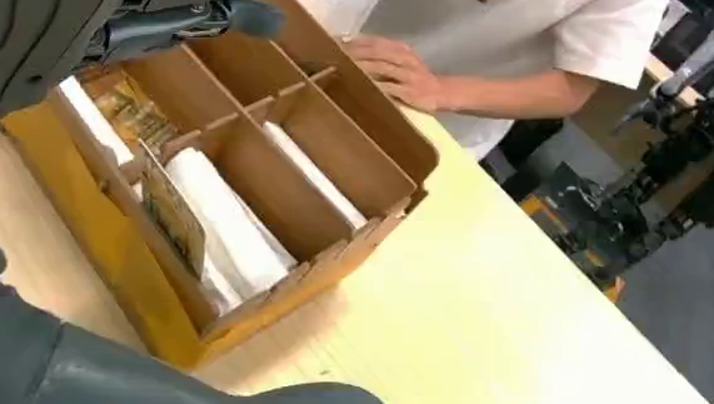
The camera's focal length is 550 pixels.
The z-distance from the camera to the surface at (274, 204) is 12.7 inches.
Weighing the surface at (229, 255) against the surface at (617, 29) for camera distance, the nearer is the surface at (229, 255).
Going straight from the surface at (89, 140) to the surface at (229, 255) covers 3.7 inches.
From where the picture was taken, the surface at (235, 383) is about 12.5 inches away.
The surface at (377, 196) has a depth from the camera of 13.3 inches.
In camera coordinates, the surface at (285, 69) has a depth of 13.6 inches.
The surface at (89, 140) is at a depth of 11.0 inches.
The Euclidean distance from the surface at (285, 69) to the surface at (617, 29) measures 22.2 inches.
